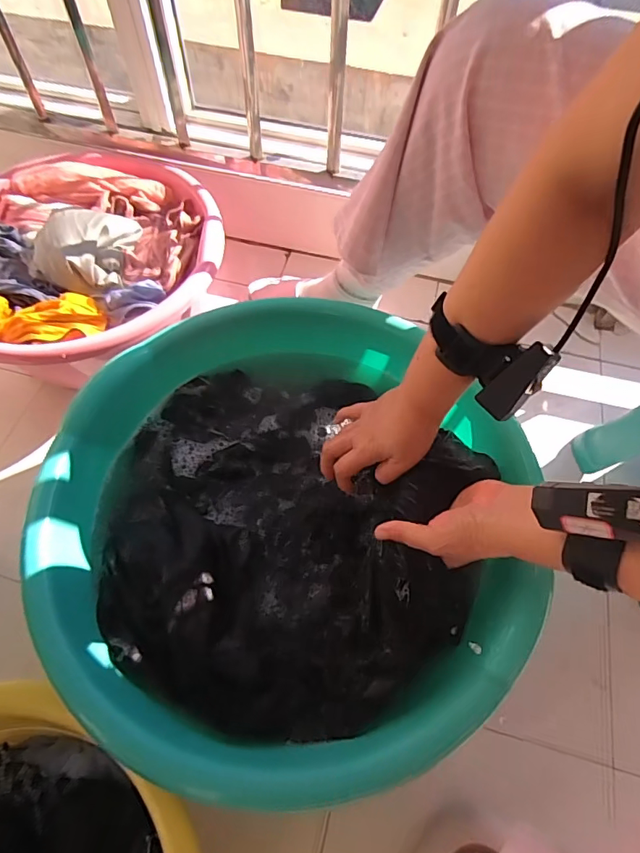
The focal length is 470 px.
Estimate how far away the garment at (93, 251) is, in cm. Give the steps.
Edge pixels: (36, 233), (131, 253)
Real span ≈ 14.0 cm
Span in the image = √((131 - 36)² + (253 - 233)²) = 97 px
Depth = focal length × real span / span in the image = 470 × 14.0 / 97 = 67.8 cm
